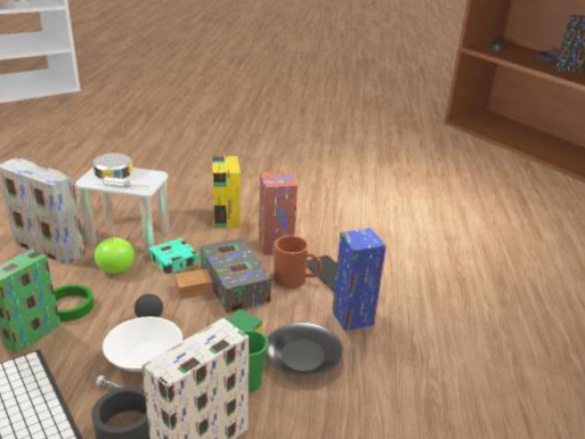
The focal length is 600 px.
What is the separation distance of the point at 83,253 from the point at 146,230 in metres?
0.158

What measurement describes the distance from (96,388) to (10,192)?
0.540m

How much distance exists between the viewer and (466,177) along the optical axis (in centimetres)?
192.2

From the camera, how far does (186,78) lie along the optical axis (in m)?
2.621

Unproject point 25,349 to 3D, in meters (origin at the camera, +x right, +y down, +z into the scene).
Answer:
(-0.500, 0.246, 1.171)

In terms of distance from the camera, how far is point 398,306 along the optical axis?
1.323 meters

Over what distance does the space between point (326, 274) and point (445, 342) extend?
1.074 ft

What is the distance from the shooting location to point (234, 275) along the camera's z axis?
50.87 inches

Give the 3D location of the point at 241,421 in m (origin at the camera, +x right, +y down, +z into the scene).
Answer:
(-0.084, 0.335, 0.993)

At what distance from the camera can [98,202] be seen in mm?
1664

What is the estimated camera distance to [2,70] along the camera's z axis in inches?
100.68

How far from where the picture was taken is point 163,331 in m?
1.194

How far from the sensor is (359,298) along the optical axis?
47.56 inches

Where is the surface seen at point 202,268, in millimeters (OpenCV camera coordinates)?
(-206, 114, 1406)

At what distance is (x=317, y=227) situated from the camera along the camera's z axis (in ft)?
5.260
